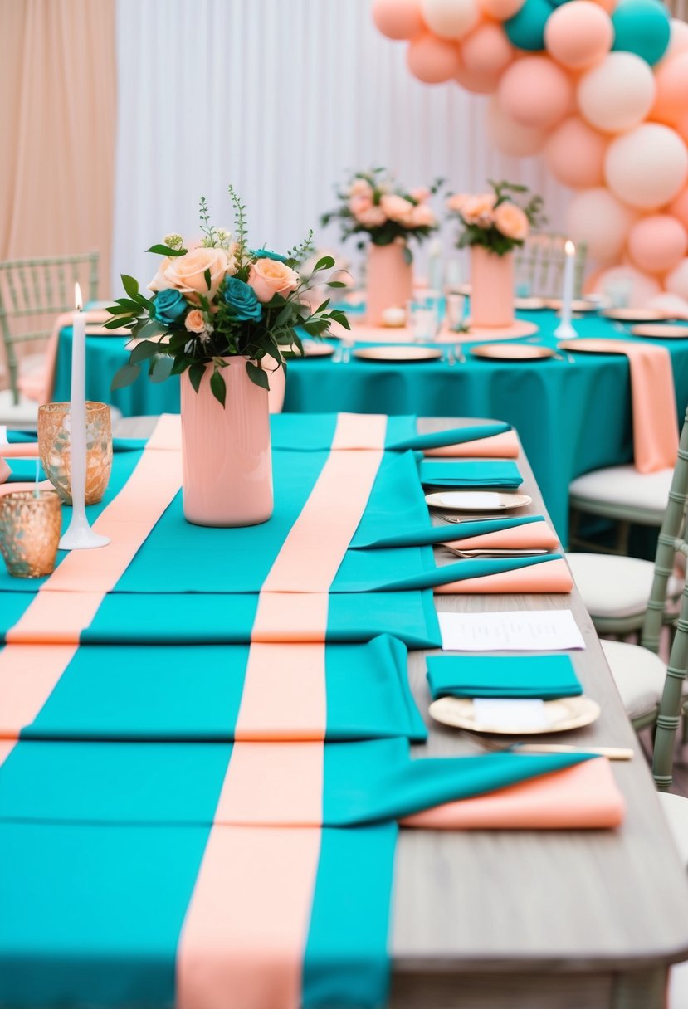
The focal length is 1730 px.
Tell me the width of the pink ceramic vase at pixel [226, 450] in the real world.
around 0.14 meters

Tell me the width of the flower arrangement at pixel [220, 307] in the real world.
around 0.35 meters

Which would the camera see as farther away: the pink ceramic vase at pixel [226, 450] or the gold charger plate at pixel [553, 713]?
the pink ceramic vase

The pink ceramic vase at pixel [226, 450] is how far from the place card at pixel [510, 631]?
around 0.62 meters

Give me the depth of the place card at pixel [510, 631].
around 2.24 meters

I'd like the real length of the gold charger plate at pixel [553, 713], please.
around 0.20 meters

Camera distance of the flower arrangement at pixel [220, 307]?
around 2.55 meters

